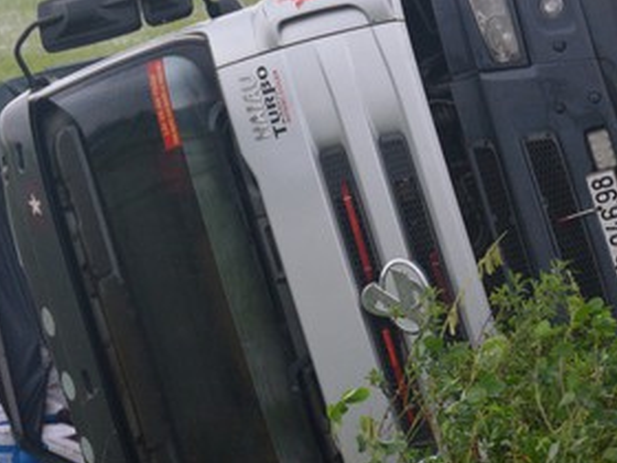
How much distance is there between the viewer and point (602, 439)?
4.24 metres

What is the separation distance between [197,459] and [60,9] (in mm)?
1528

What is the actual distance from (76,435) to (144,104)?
51.4 inches

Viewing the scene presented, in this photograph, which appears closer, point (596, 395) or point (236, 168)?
point (596, 395)

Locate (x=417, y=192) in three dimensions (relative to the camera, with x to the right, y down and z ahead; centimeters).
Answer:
(31, -11, 573)

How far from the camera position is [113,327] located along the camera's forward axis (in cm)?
589

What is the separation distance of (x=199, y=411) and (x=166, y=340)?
23 centimetres

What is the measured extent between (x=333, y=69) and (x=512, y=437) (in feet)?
5.98

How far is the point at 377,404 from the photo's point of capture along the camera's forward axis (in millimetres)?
5588

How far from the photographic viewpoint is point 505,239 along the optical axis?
6.02 m

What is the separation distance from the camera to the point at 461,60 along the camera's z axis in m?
6.13

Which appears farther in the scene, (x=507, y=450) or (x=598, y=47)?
(x=598, y=47)

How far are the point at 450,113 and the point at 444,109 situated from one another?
3cm

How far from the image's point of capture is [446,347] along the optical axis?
4811 mm

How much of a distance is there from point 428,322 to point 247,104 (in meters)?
1.37

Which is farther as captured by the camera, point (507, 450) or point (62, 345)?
point (62, 345)

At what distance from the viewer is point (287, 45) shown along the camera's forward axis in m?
5.82

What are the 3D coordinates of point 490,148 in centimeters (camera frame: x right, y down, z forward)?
(53, -24, 602)

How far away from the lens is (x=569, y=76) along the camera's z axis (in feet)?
19.5

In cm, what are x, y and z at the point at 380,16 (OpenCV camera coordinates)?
(21, -62, 587)

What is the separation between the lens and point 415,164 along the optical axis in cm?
572
